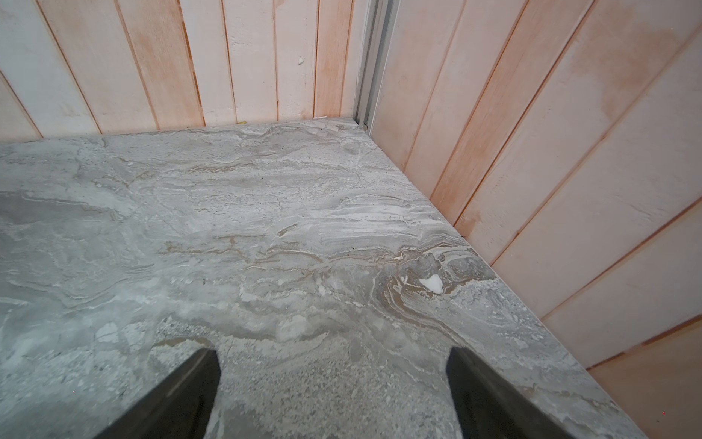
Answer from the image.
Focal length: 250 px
- lens-to-spot at (596, 221) distance: 0.233 metres.
- depth to the spot at (421, 345): 0.199 metres.
- the spot at (93, 293) z distance from camera: 0.178 metres.
- the spot at (93, 293) to the spot at (596, 221) straight line: 0.413 metres.
